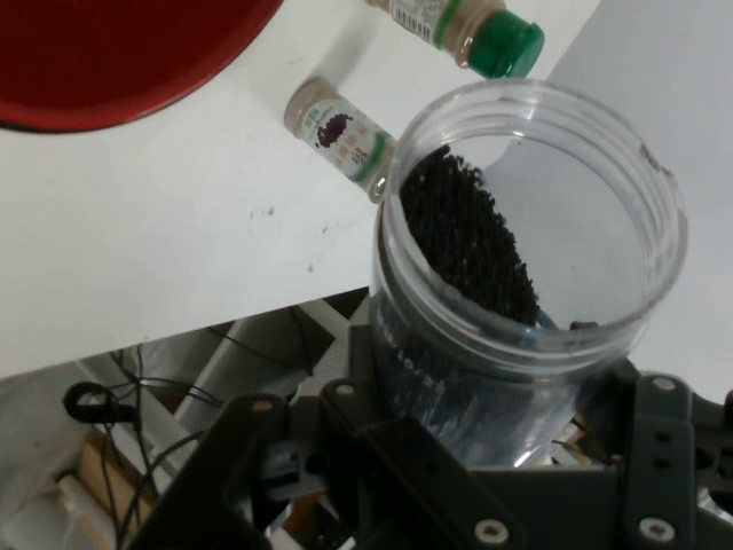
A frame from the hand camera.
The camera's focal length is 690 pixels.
Give the depth of pixel (672,60) relative to the camera.
approx. 30.6 inches

Check if pixel (174,23) is closer to camera than pixel (247,351). Yes or no?
yes

From the viewpoint of this shot, is the bowl near (126,57) under 3.7 inches away? Yes or no?
no

What's the z-distance of pixel (94,351) from the camera?
approx. 16.3 inches

how far apart the bowl near (126,57) and pixel (436,465)
approx. 7.0 inches

What is the distance between the camera and pixel (126,47)?
approx. 9.0 inches

Pixel (345,288) and pixel (247,351): distance?
approx. 31.1 inches

